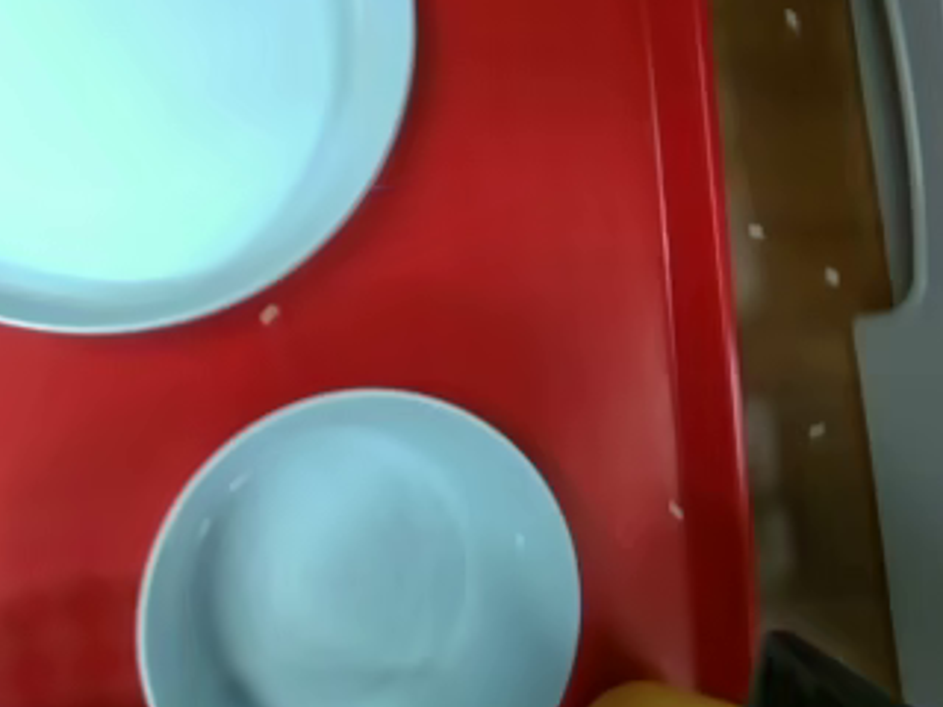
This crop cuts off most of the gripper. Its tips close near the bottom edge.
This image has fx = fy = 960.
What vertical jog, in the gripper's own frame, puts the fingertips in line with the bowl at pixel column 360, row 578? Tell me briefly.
It's 12.2 centimetres down.
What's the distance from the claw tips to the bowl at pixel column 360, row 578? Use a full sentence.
The bowl at pixel column 360, row 578 sits 20.2 centimetres from the gripper's fingertips.
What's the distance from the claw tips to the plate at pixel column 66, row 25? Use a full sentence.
The plate at pixel column 66, row 25 sits 23.7 centimetres from the gripper's fingertips.
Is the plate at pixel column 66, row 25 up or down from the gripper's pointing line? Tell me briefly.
You'd move up.
